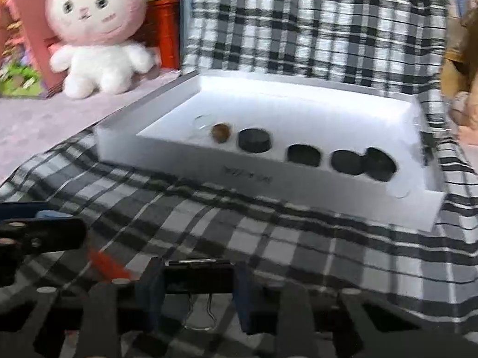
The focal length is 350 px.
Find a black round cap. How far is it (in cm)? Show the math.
Position in the image: (252, 139)
Edges: (237, 140), (271, 140)
Apparent size = 271 - 237 = 34 px
Physical size ≈ 3.2 cm
Distance from the camera = focal length · physical size / apparent size = 350 · 3.2 / 34 = 32.9 cm
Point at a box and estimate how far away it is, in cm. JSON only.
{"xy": [352, 114], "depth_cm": 38.7}
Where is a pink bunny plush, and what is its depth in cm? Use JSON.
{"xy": [95, 5], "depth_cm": 45.4}
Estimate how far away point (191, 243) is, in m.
0.225
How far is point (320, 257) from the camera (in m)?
0.204
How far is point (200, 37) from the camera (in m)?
0.505
